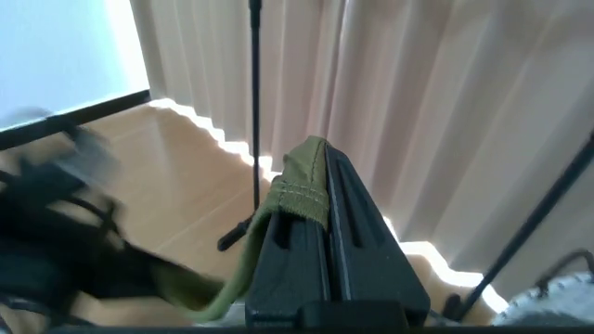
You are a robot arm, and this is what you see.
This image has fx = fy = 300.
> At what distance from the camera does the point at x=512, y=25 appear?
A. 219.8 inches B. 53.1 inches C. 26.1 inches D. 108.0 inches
C. 26.1 inches
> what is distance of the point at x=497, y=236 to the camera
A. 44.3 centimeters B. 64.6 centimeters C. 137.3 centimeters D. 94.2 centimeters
D. 94.2 centimeters
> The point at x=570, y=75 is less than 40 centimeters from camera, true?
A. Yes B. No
B. No
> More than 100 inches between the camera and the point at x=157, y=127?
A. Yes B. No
B. No
